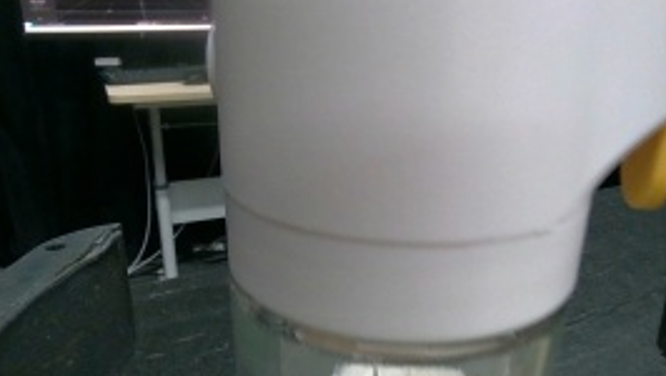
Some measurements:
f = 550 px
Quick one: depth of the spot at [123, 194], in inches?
75.7 in from the camera.
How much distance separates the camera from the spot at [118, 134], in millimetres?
It's roughly 1867 mm from the lens.
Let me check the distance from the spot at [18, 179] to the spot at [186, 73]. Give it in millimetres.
Around 737 mm, point to point.
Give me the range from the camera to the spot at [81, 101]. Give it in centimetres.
Roughly 179.6 cm.
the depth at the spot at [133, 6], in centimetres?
It's 157.3 cm away.
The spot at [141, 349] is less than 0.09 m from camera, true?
no
